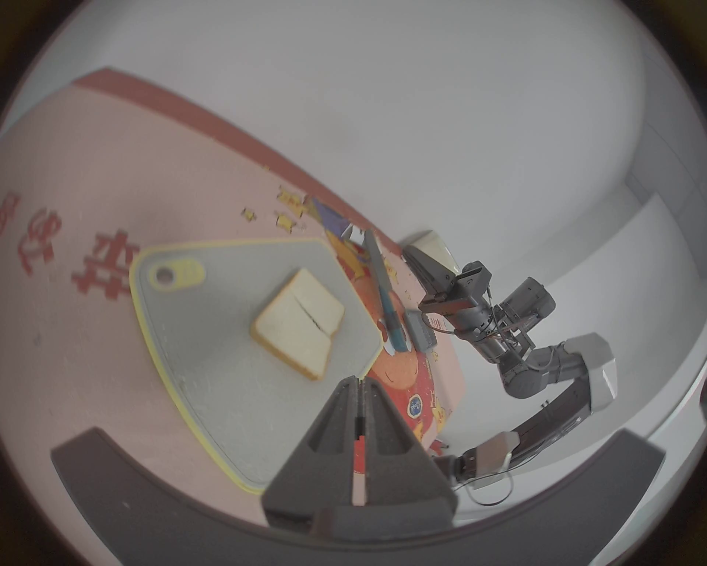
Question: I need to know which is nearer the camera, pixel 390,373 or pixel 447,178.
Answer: pixel 390,373

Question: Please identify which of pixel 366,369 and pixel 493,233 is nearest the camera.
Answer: pixel 366,369

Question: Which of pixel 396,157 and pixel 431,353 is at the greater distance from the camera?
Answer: pixel 396,157

